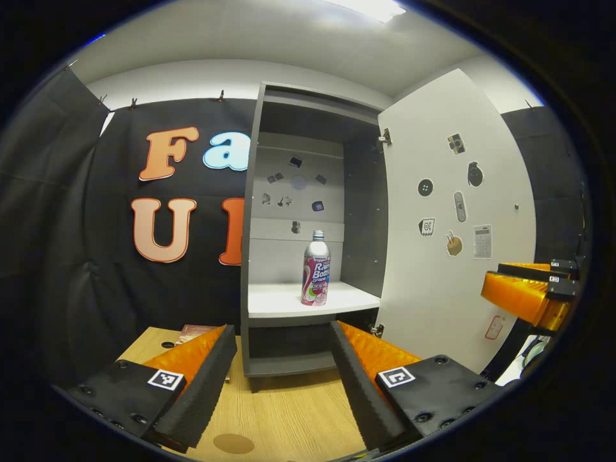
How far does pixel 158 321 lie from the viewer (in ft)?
2.408

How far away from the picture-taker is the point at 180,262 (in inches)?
30.47

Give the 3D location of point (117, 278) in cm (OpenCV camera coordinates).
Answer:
(-92.8, 26.7, 66.7)

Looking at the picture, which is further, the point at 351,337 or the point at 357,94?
the point at 357,94

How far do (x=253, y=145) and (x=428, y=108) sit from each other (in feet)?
1.396

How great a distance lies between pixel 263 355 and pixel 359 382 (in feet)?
1.887

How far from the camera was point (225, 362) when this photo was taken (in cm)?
10.3

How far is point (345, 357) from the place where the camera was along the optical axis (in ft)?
0.326

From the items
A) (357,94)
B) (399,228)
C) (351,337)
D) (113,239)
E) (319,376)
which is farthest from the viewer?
(357,94)

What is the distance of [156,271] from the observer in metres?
0.737

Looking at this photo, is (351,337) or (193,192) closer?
(351,337)

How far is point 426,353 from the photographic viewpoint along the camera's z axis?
31.2 cm

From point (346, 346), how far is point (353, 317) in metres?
0.588

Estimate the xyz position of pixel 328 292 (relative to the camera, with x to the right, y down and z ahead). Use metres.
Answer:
(0.066, 0.212, 0.605)

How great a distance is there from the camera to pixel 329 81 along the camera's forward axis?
3.767 ft

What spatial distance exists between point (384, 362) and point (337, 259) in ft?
2.311

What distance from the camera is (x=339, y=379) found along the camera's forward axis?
1.756 feet

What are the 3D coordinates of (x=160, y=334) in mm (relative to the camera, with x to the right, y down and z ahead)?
(-668, 553, 666)

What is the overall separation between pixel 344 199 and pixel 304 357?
650 mm

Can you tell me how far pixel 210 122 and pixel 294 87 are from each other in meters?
0.648

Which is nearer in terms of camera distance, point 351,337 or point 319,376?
point 351,337

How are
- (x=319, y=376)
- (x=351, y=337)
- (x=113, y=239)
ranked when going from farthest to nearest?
(x=113, y=239) → (x=319, y=376) → (x=351, y=337)

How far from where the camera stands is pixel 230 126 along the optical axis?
88.4 cm
